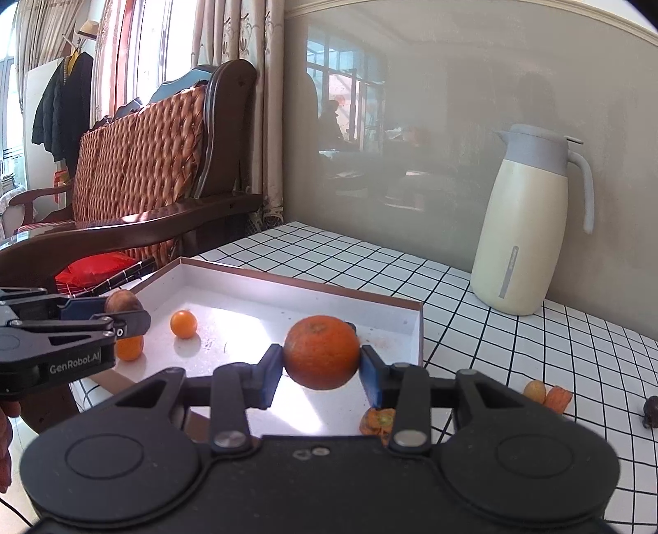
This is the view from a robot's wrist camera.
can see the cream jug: Yes
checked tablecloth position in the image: (514, 341)
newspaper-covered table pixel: Not in this picture
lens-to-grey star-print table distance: Not in frame
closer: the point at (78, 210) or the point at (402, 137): The point at (402, 137)
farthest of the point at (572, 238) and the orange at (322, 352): The point at (572, 238)
